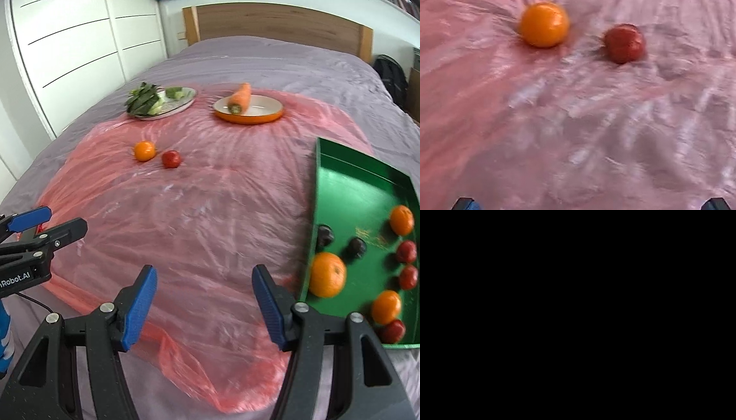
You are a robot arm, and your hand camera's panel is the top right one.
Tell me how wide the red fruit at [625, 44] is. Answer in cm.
3.5 cm
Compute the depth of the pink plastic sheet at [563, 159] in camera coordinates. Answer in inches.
8.6 in
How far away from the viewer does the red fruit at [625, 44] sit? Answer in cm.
27.8 cm
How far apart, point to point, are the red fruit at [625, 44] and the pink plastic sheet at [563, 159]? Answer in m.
0.112 m
